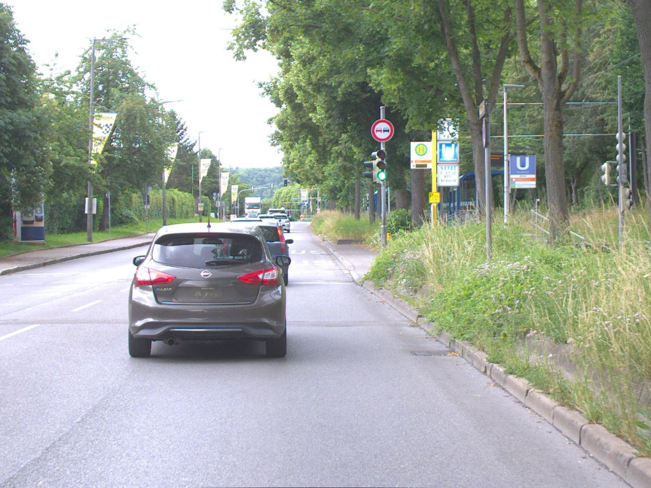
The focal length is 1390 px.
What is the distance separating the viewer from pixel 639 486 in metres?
8.06

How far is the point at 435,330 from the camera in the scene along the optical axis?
1982cm

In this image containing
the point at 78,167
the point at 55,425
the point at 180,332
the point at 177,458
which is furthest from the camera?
the point at 78,167

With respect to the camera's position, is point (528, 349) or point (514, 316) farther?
point (514, 316)

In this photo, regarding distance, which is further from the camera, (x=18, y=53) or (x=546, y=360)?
(x=18, y=53)

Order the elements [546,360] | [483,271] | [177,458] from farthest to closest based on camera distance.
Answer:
[483,271] → [546,360] → [177,458]

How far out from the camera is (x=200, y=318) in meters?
14.6

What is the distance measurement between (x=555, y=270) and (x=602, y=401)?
20.2 ft

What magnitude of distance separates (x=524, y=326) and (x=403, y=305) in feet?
34.0

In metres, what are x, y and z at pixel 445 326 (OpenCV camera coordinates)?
(1.63, 1.11, 18.93)

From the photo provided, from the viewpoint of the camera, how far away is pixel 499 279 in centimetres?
1750

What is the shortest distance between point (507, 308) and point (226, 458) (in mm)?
7549

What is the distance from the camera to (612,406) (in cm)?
941

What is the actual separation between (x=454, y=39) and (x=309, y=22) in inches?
125

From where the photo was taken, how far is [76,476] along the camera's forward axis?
27.6ft

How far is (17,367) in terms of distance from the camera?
14676mm

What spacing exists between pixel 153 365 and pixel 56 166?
4460 centimetres

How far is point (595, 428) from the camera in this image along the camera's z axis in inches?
373

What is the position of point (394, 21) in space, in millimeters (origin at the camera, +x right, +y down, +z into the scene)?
(1503, -4817, 30402)

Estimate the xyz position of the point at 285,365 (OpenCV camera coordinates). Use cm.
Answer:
(-43, 131, 1510)

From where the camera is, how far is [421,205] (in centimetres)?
6267

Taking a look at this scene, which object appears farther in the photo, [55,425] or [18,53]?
[18,53]

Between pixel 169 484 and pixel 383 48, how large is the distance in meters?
23.1
